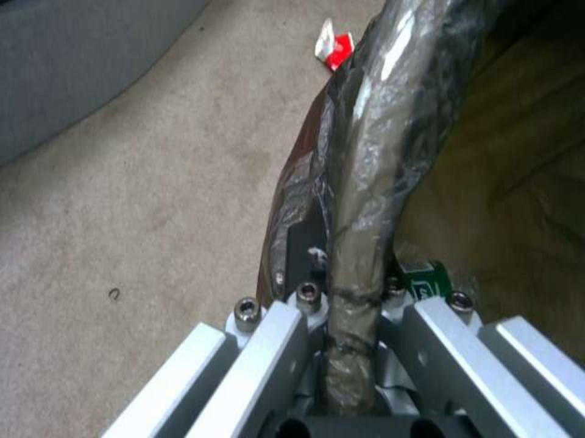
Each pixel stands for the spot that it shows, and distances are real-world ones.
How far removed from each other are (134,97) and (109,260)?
1.037 ft

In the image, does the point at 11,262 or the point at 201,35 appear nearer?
the point at 11,262

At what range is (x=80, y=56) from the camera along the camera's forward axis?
0.528 m

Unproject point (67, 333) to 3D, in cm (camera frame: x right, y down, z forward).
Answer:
(-29.6, 11.3, 38.4)

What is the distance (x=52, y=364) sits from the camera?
0.363 m

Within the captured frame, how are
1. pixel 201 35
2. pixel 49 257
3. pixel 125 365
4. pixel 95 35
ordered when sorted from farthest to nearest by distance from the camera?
pixel 201 35, pixel 95 35, pixel 49 257, pixel 125 365

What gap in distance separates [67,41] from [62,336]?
14.80 inches

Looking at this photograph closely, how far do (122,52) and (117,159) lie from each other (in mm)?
185

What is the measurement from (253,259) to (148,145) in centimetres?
28.3

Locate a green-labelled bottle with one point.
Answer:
(427, 277)

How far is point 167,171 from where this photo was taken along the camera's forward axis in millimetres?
542

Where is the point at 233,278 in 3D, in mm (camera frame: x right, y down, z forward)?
(-88, 69, 455)

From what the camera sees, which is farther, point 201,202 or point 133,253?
point 201,202

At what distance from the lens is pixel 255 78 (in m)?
0.703

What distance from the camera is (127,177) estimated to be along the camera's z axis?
0.526 meters

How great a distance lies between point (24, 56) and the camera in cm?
46.0

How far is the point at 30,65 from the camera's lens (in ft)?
1.549

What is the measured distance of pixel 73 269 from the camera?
42.9 cm
